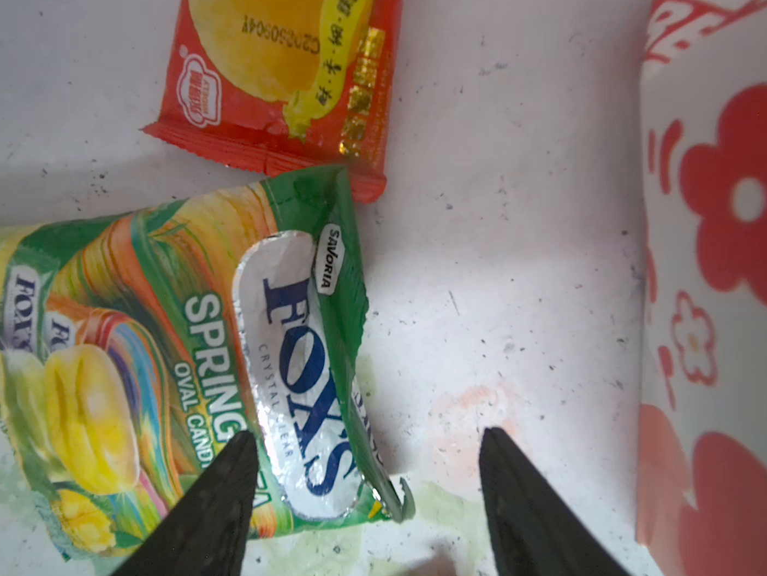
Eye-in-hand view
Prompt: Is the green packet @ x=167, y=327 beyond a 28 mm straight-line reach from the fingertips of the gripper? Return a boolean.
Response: True

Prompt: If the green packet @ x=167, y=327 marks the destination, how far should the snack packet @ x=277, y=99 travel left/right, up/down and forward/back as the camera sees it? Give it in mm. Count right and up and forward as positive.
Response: [-32, -68, -7]

